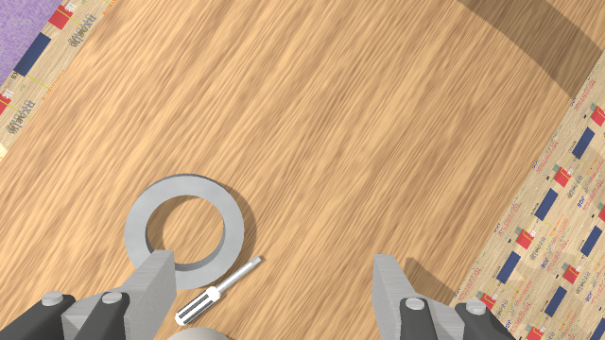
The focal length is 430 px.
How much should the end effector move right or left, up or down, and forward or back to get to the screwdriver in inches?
Left: 3.5 in, down: 6.7 in, forward: 10.5 in.
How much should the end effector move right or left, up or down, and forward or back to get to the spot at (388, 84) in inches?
Right: 4.0 in, up: 1.4 in, forward: 14.7 in.
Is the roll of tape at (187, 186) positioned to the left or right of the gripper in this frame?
Left.
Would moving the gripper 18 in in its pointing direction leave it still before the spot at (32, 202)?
No.
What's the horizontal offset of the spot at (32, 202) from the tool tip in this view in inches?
Left: 9.7 in.
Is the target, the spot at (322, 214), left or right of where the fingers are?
Right.
